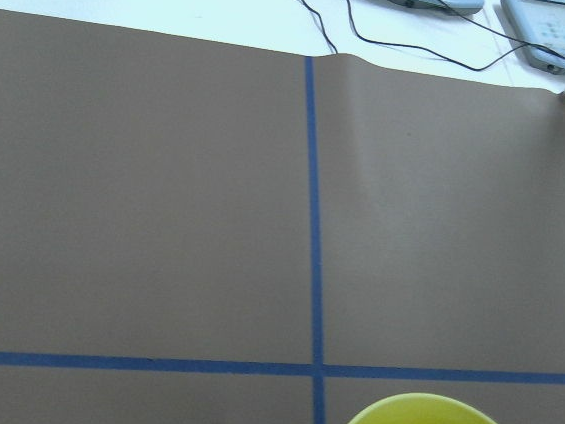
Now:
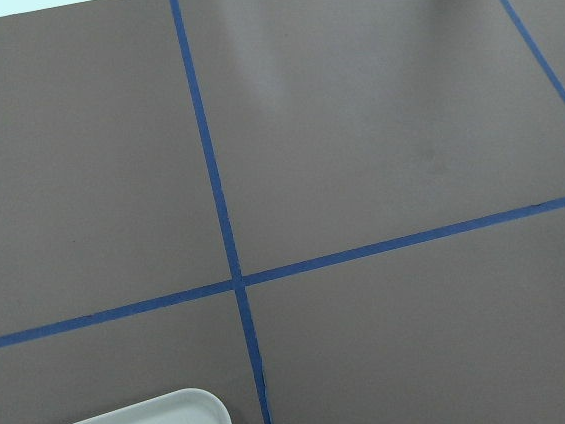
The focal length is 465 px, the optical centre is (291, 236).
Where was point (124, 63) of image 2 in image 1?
[245, 109]
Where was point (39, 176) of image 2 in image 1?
[134, 191]
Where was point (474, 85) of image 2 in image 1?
out of view
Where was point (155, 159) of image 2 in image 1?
[256, 212]
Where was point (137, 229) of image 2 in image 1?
[223, 278]
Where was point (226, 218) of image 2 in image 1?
[317, 295]
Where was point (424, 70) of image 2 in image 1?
[529, 208]
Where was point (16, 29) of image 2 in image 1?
[147, 43]
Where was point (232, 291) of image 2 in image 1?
[310, 376]
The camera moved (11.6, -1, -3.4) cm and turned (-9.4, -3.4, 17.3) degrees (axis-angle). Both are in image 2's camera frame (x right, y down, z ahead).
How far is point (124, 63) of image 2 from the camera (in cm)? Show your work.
Same point in image 1: (245, 109)
Lens distortion: small
With the camera's turn undone = (245, 109) rotated by (9.4, 3.4, -17.3) degrees = (221, 42)
Shift in x = 221 − 124 = 97 px
Pixels from centre = 221 − 291 = -70 px
Depth = (focal length × move right − pixels from centre × move ahead) / shift = (465 × 11.6 − (-70) × (-3.4)) / 97 = (5394 − 238) / 97 = 5156 / 97 = 53.2 cm
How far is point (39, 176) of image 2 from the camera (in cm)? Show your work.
Same point in image 1: (134, 191)
Lens distortion: small
With the camera's turn undone = (134, 191) rotated by (9.4, 3.4, -17.3) degrees = (143, 160)
Shift in x = 143 − 39 = 104 px
Pixels from centre = 143 − 291 = -148 px
Depth = (focal length × move right − pixels from centre × move ahead) / shift = (465 × 11.6 − (-148) × (-3.4)) / 104 = (5394 − 503.2) / 104 = 4890.8 / 104 = 47.0 cm
